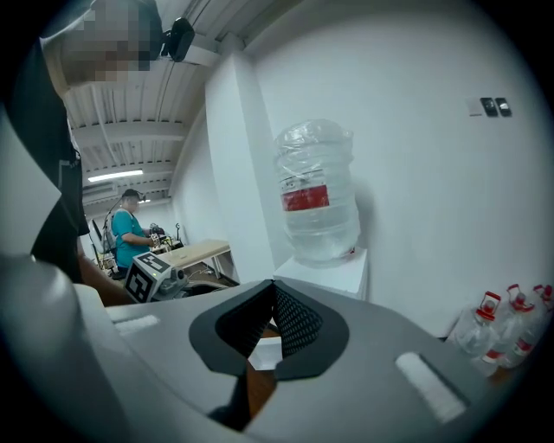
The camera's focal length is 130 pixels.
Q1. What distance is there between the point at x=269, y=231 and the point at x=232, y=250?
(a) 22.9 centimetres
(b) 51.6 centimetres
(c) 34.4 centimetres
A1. b

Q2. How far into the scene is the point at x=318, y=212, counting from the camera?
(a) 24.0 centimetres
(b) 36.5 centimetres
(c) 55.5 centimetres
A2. b

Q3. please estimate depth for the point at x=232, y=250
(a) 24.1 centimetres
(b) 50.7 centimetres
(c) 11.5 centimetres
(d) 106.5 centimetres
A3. d

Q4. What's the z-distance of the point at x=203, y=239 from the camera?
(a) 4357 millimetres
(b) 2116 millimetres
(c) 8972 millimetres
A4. b

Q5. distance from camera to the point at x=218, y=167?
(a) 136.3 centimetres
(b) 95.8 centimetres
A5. b

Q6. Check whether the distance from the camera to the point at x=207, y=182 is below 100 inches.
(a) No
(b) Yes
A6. b

